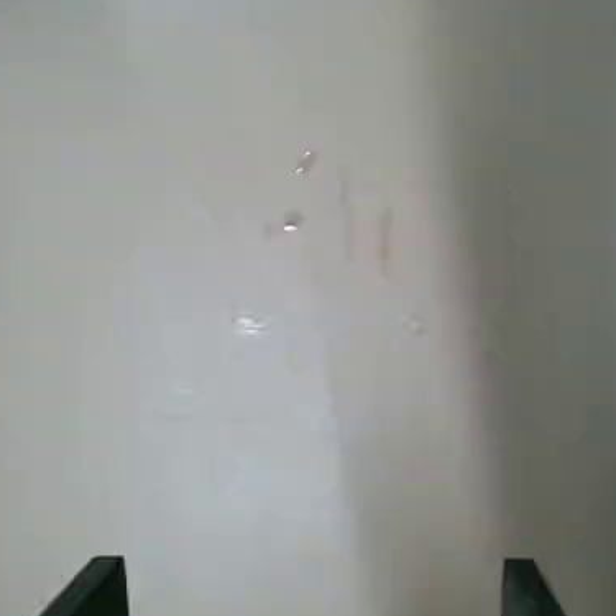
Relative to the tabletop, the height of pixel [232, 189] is 0.0 cm.
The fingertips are 44.0 cm off the tabletop.
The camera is 58.3 cm above the tabletop.
